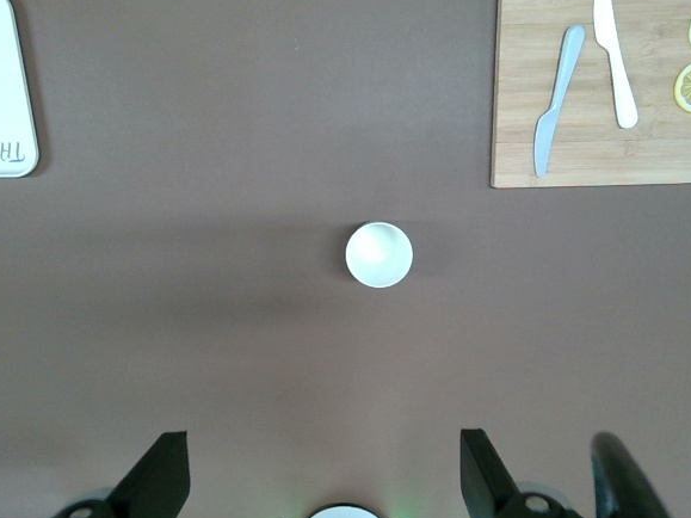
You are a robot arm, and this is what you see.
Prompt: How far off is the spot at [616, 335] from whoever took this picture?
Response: 62.8 cm.

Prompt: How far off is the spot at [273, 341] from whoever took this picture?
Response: 64.3 cm.

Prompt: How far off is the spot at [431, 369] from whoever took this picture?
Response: 64.7 cm.

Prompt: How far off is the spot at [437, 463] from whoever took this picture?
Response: 68.1 cm.

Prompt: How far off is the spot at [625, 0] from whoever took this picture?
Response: 52.7 cm.

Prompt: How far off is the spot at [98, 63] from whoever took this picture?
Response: 56.7 cm.

